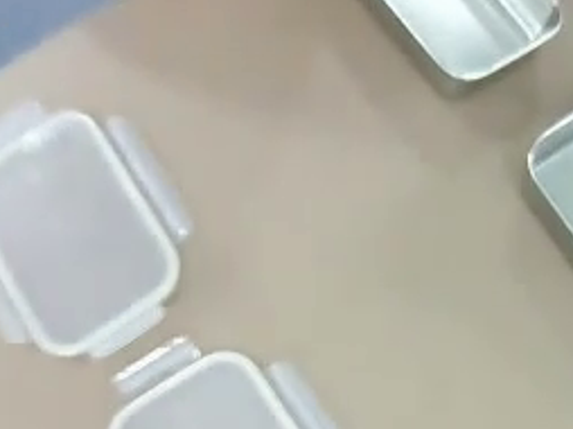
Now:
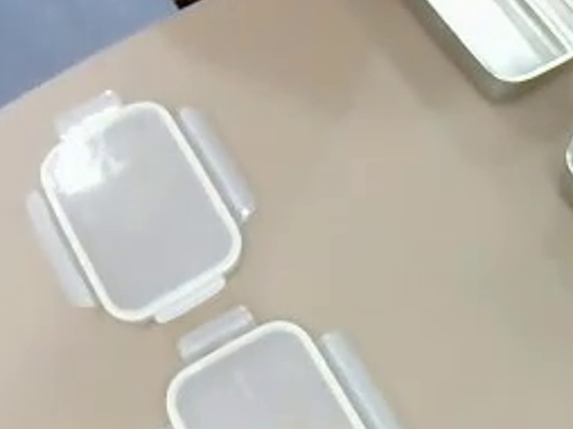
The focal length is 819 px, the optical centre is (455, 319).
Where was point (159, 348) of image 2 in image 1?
[97, 385]
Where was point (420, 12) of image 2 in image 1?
[367, 0]
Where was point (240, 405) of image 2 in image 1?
out of view
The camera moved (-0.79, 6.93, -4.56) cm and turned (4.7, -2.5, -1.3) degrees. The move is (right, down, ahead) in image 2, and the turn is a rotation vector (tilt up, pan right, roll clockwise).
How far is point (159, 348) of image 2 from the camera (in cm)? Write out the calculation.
Match in image 1: (97, 385)
Lens distortion: too large to triangulate
Depth: about 63.8 cm
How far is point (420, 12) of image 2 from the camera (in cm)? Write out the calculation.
Match in image 1: (367, 0)
Lens distortion: too large to triangulate
Depth: about 75.5 cm
